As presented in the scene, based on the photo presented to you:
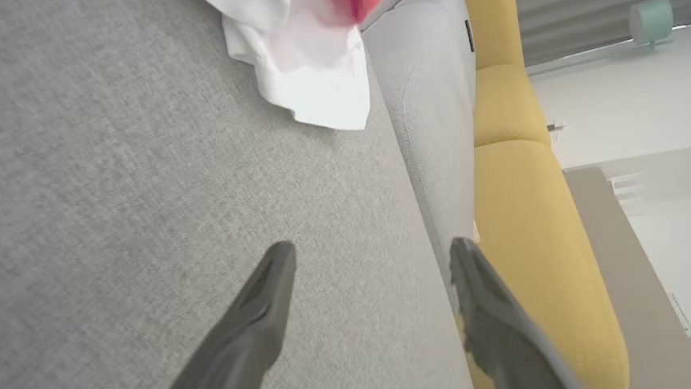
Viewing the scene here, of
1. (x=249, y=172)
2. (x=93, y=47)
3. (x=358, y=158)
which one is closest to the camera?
(x=93, y=47)

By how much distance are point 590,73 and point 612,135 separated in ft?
3.67

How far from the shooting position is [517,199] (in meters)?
1.29

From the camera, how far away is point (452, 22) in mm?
1494

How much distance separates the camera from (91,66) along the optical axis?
0.12 metres

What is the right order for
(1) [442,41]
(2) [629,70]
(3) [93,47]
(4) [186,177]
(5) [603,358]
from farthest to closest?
(2) [629,70]
(1) [442,41]
(5) [603,358]
(4) [186,177]
(3) [93,47]

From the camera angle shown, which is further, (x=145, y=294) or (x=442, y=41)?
(x=442, y=41)

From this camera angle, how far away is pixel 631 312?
1123 mm

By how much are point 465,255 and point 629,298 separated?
1.42 m

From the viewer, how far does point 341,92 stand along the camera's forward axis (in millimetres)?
244

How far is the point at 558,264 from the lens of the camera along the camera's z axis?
98.6cm

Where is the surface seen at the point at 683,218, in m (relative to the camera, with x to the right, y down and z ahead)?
(1.570, 0.106, 1.689)

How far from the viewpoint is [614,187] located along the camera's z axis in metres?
1.83

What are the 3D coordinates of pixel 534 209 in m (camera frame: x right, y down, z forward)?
(0.604, 0.047, 1.215)

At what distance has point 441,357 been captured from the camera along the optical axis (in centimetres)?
39.6

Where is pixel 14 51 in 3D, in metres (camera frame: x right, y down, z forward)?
(-0.087, -0.038, 0.108)

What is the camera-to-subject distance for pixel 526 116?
183.7 centimetres

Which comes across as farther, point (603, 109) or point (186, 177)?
point (603, 109)

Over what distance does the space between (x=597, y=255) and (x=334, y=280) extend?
1.48 meters

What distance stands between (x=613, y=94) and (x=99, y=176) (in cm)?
301.6

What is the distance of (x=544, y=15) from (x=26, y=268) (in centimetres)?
398.0

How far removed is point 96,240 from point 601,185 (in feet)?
6.64
